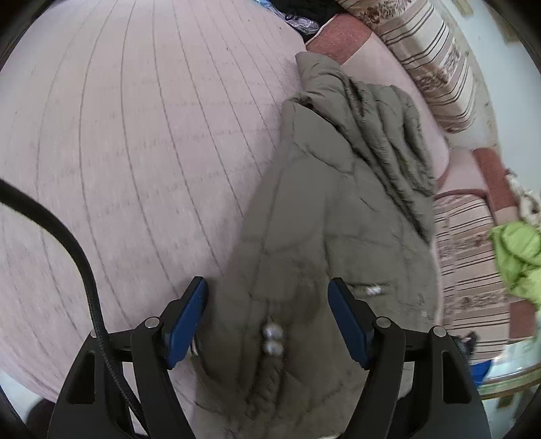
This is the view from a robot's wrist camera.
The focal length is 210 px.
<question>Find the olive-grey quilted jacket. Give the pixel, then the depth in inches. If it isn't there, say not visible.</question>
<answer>338,203, 7.0 inches</answer>
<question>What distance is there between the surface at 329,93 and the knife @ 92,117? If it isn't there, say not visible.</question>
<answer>not visible</answer>
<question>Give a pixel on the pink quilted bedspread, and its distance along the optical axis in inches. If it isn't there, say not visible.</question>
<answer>135,135, 4.3 inches</answer>
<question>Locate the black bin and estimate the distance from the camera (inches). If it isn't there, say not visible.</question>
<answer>not visible</answer>
